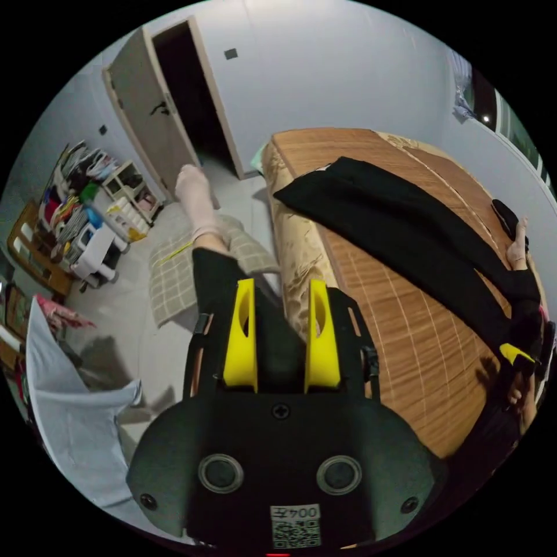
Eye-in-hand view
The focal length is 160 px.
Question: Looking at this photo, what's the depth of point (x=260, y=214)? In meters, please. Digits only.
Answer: 1.540

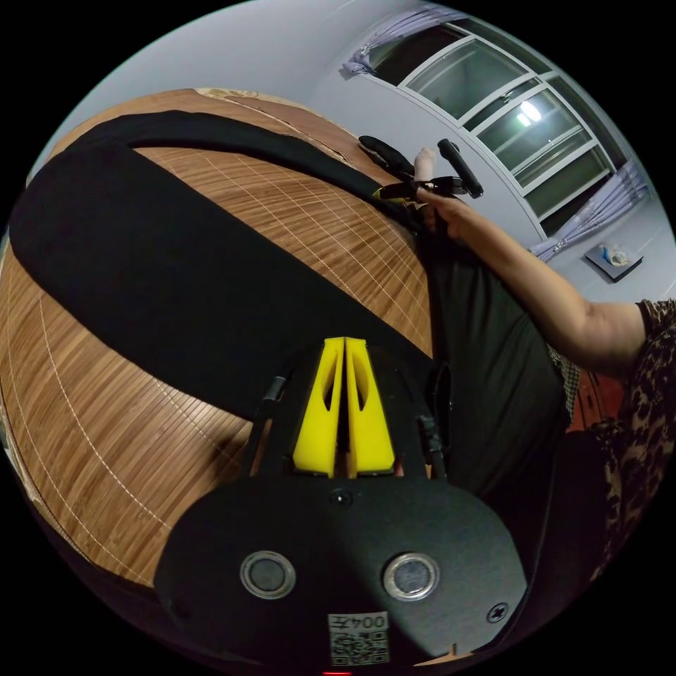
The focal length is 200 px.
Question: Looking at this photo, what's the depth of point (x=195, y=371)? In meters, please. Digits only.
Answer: 0.127

